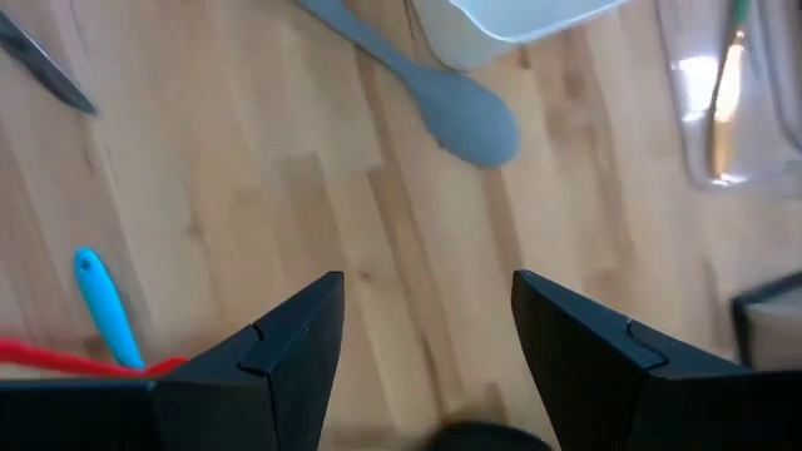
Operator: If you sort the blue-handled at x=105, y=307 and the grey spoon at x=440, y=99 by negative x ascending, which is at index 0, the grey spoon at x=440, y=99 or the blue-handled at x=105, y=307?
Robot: the grey spoon
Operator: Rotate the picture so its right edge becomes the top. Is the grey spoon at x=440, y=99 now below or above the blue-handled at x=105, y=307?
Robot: above
